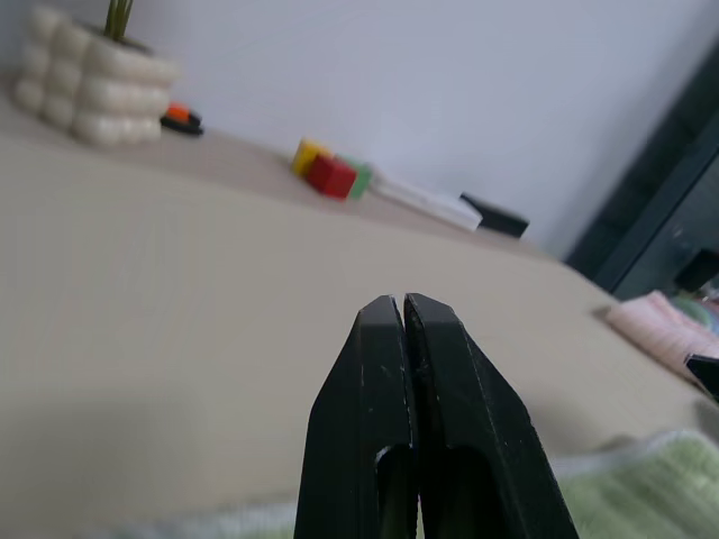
I want to know how far the spot at pixel (x=179, y=111) is from the camera. A rough figure will do.
About 51 centimetres.

What's the depth of the spot at pixel (x=396, y=310) in this frame? A rough figure will do.
About 9 centimetres.

The spot at pixel (x=61, y=121) is how far from the camera? A rough figure will do.
About 35 centimetres.

Who is nearer to the camera, the spot at pixel (x=633, y=486) or the spot at pixel (x=180, y=106)?
The spot at pixel (x=633, y=486).

The spot at pixel (x=78, y=32) and the spot at pixel (x=383, y=376): which is further from the camera?
The spot at pixel (x=78, y=32).

